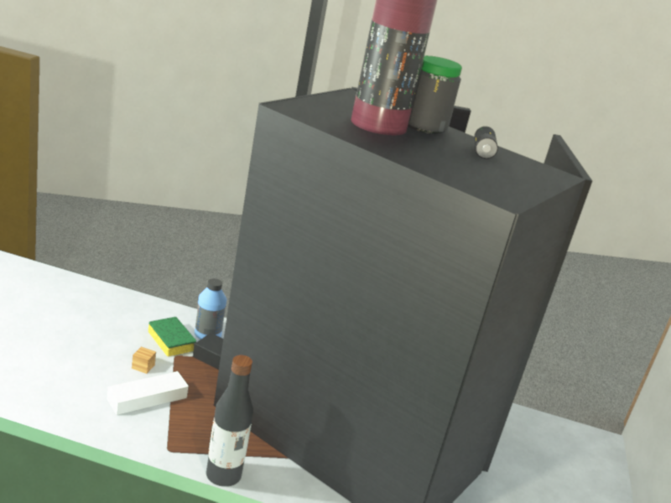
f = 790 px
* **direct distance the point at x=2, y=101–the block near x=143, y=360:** 1.4m.
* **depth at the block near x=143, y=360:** 1.5m.
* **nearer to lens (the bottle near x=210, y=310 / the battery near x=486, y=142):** The battery.
